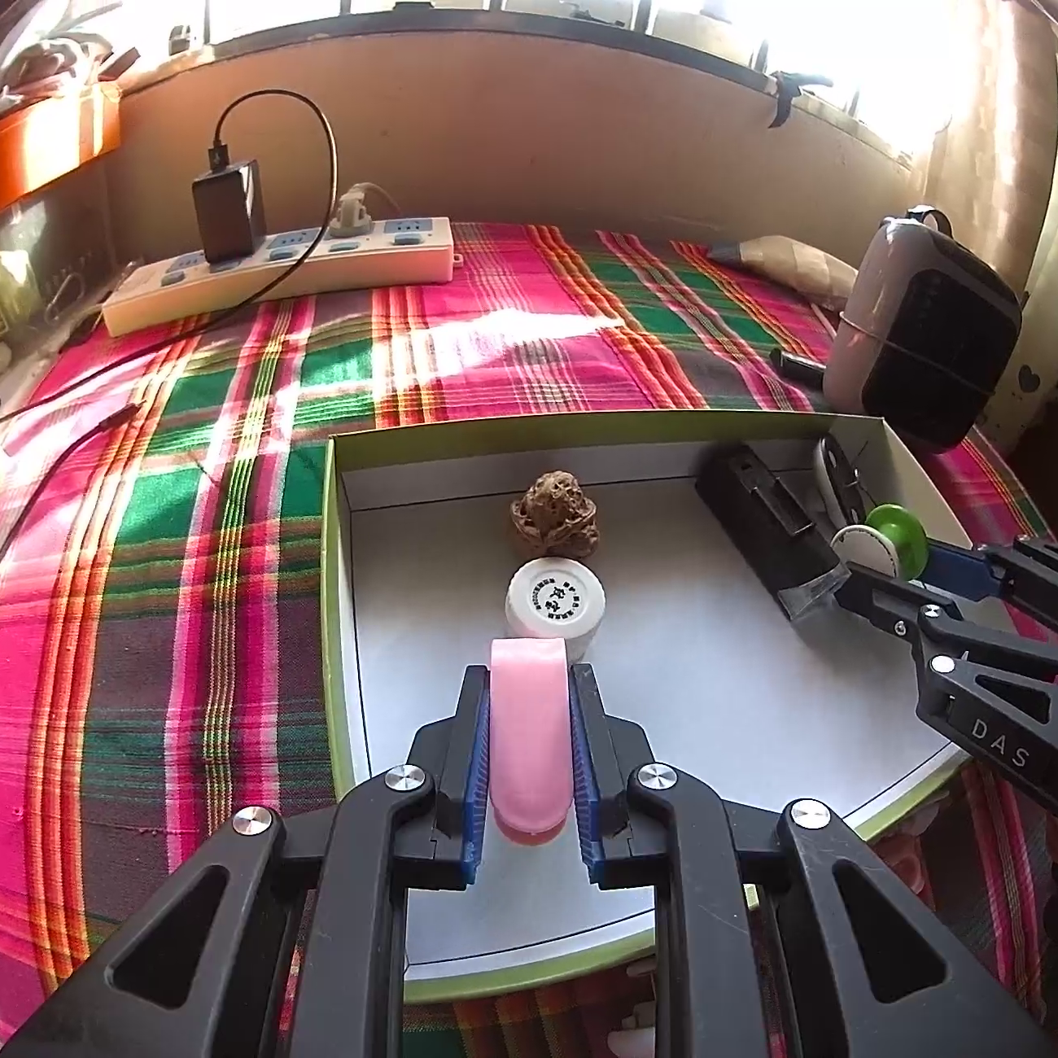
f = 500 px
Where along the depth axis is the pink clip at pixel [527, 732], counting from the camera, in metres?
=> 0.103 m
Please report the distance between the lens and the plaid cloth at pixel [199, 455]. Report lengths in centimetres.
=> 17.8 cm
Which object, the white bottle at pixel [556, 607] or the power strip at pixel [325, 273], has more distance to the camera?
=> the power strip
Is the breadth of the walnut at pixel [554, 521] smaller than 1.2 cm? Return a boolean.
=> false
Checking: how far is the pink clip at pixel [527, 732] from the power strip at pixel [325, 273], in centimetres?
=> 29.2 cm
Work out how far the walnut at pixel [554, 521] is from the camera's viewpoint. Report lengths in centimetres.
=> 14.1 cm
